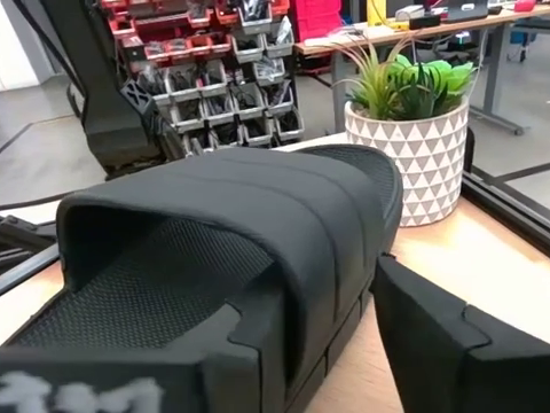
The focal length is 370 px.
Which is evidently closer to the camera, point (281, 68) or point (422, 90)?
point (422, 90)

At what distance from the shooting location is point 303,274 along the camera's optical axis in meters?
0.09

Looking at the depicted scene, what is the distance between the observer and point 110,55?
375 mm

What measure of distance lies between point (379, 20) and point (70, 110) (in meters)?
3.82

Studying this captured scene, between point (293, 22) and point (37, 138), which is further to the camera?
point (37, 138)

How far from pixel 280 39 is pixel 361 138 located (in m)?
1.70

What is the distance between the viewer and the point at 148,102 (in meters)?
0.40

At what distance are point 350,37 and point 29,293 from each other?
2013 millimetres

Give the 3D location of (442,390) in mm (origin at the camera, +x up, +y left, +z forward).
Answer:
(-33, -30, 64)

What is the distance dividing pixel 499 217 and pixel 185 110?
6.117 ft

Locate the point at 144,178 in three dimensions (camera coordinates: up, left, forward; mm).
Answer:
(9, 39, 115)

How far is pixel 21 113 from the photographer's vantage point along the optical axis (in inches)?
184.76

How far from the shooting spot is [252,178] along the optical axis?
0.369 ft

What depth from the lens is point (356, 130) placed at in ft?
1.26

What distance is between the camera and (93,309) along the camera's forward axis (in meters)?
0.14

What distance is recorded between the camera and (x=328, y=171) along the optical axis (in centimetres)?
12.2

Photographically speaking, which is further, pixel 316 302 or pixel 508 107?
pixel 508 107
